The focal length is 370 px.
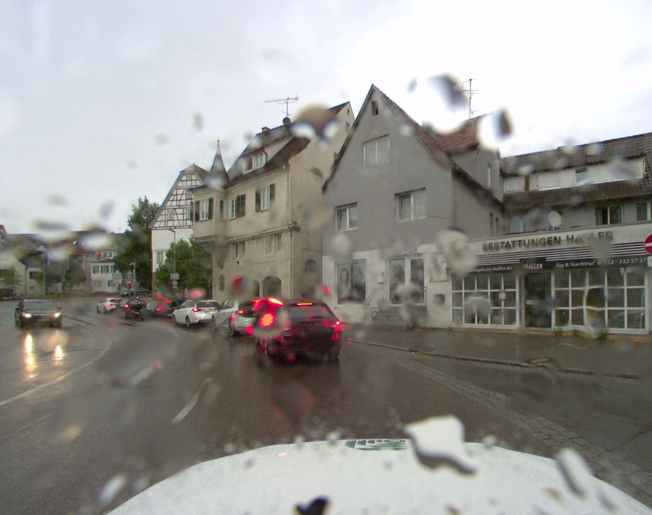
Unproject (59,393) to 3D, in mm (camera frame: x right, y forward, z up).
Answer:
(-4545, 6828, -2343)

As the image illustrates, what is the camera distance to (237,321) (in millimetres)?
14594

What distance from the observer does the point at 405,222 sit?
17074 millimetres

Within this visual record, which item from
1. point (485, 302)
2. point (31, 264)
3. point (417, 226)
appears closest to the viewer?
point (485, 302)

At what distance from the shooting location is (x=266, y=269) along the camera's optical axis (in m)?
24.5

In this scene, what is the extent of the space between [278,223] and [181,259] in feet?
86.3

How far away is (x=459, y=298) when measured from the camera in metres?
14.9

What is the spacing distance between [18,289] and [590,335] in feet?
285

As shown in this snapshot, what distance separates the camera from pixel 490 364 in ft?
25.7

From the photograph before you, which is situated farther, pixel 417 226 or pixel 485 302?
pixel 417 226

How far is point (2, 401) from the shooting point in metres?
6.48

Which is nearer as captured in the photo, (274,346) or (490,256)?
(274,346)

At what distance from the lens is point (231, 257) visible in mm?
27771

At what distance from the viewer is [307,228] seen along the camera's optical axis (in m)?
23.7

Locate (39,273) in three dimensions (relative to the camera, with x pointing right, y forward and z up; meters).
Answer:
(-49.58, 72.25, -3.13)

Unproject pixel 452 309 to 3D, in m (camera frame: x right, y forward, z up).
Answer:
(5.33, 14.75, -2.12)

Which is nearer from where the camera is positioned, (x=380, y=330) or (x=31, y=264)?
(x=380, y=330)

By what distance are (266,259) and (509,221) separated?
15.7 meters

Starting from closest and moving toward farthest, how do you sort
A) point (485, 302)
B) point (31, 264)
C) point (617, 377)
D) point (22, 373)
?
point (617, 377)
point (22, 373)
point (485, 302)
point (31, 264)

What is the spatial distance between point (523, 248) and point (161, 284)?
44.0 metres

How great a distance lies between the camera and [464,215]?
54.8 ft

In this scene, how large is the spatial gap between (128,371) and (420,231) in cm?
1224

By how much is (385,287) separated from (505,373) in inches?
424
